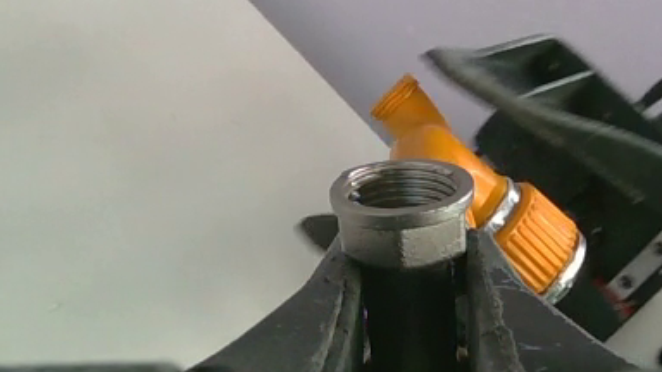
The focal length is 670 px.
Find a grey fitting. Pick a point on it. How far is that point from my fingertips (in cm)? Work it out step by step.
Where the fingertips would meet: pixel (419, 247), depth ~ 14.9 cm
Grey fitting: pixel (395, 223), depth ~ 11.5 cm
Ahead = object depth - fingertip depth = 11.5 - 14.9 = -3.4 cm
Right of the fingertips ~ -0.4 cm
Down from the fingertips ~ -0.8 cm
Total distance = sqrt(ahead**2 + right**2 + down**2) = sqrt((-3.4)**2 + (-0.4)**2 + (-0.8)**2) = 3.5 cm
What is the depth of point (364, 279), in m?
0.110
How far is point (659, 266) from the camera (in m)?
0.270
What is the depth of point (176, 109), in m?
0.615
